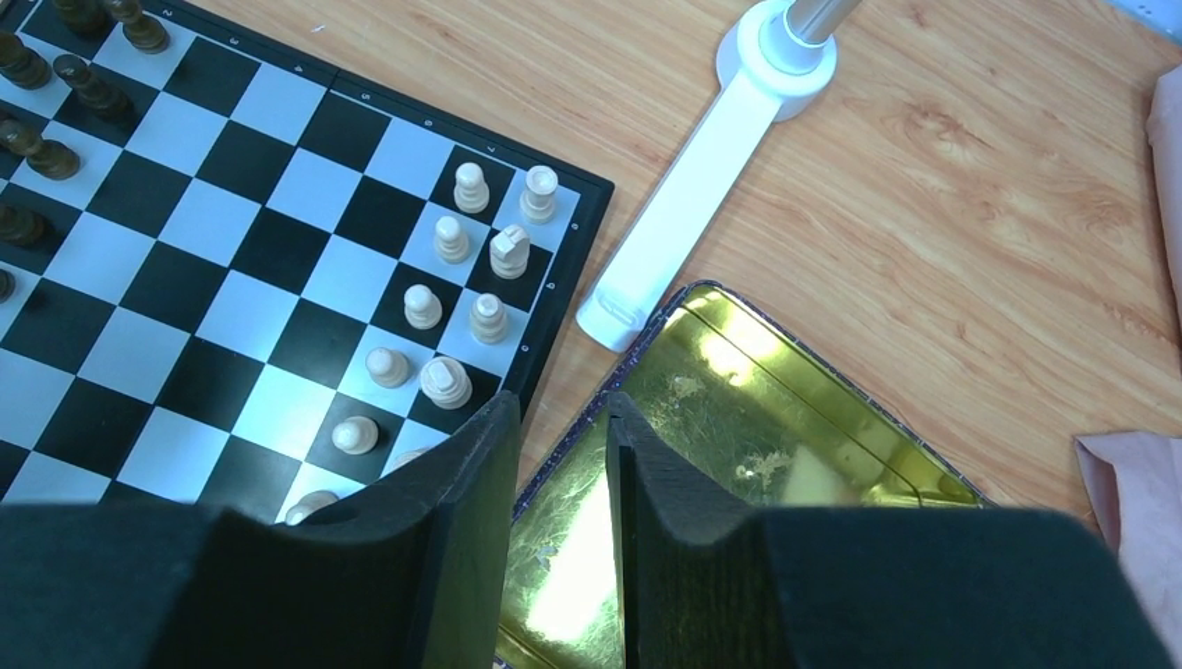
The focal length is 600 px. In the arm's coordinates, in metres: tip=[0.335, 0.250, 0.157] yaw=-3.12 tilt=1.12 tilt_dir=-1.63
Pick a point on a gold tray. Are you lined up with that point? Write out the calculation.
Gold tray: pixel (745, 400)
Where the gripper would land if it went straight down: (529, 442)
Error right in the picture ~ 0.105 m
Error up in the picture ~ 0.022 m
Picture right, in the arm's axes = (cos(yaw), sin(yaw)) = (cos(-3.12), sin(-3.12)) = (-1.000, -0.022)
Picture up, in the arm's axes = (-sin(yaw), cos(yaw)) = (0.022, -1.000)
Move = error right * picture right + error up * picture up = 0.105 * (-1.000, -0.022) + 0.022 * (0.022, -1.000) = (-0.105, -0.024) m
Goal = tip + move = (0.335, 0.250) + (-0.105, -0.024) = (0.230, 0.226) m
Length of the move = sqrt((-0.105)**2 + (-0.024)**2) = 0.108 m
Lined up (within 0.02 m)? 0.108 >= 0.02, so no
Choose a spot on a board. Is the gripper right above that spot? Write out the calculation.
Board: pixel (198, 312)
Where the gripper would land if it went straight down: (529, 442)
Error right in the picture ~ -0.142 m
Error up in the picture ~ 0.051 m
Picture right, in the arm's axes = (cos(yaw), sin(yaw)) = (cos(-3.12), sin(-3.12)) = (-1.000, -0.022)
Picture up, in the arm's axes = (-sin(yaw), cos(yaw)) = (0.022, -1.000)
Move = error right * picture right + error up * picture up = -0.142 * (-1.000, -0.022) + 0.051 * (0.022, -1.000) = (0.143, -0.048) m
Goal = tip + move = (0.335, 0.250) + (0.143, -0.048) = (0.478, 0.202) m
Length of the move = sqrt(0.143**2 + (-0.048)**2) = 0.151 m
Lined up (within 0.02 m)? 0.151 >= 0.02, so no
